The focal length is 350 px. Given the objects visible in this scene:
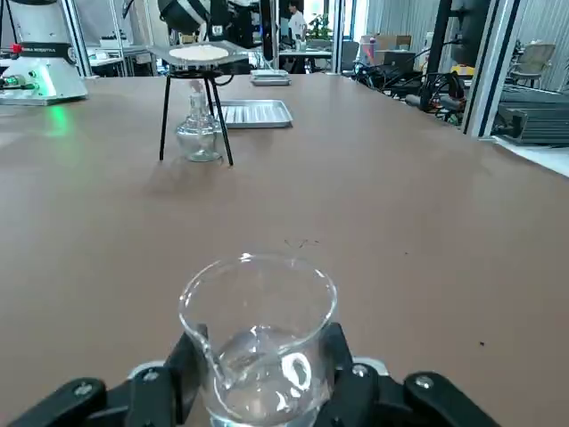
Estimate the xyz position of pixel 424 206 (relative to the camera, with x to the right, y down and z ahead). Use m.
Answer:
(0.163, -0.008, 0.398)

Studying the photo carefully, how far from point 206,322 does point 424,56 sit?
5.394 ft

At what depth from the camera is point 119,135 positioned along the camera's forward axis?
0.67 meters

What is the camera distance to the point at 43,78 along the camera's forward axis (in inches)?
36.31

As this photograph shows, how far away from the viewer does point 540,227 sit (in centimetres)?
35.6

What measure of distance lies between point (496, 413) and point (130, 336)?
0.711 ft

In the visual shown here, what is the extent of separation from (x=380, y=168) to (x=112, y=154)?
0.42 m

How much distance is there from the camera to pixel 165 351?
213 mm

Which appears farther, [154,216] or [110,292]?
[154,216]

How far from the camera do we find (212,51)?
47.2 cm

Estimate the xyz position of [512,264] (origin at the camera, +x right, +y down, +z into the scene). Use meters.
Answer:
(0.199, 0.044, 0.298)

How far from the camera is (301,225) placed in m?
0.35

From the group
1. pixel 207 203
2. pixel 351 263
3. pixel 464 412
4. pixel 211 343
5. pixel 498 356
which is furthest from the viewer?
pixel 207 203

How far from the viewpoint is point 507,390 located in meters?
0.19

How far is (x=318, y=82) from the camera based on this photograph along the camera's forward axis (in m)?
1.40

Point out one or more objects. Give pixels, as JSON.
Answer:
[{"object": "clear alcohol lamp", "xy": [197, 133]}, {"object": "clear beaker", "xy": [259, 330]}]

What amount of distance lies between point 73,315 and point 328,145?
470 millimetres

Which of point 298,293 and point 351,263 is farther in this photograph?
point 351,263
